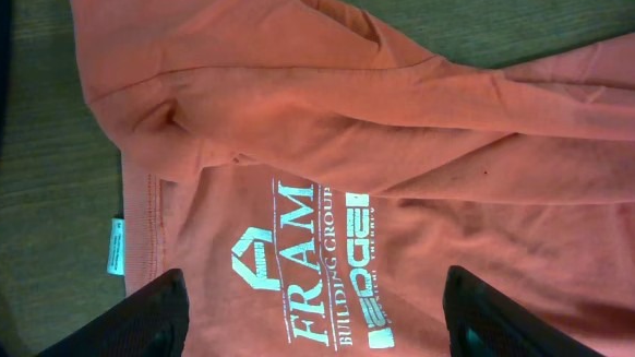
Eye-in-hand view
> The white care label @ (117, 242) is the target. Which way does the T-shirt @ (347, 164) have to move in the image to reach it, right or left?
left
> Looking at the frame, which way is the white care label from the T-shirt @ (347, 164), up or down?
down
> In the direction the gripper is pointing, would moving 28 cm take the fingertips beyond the T-shirt @ (347, 164)? (yes/no)
yes
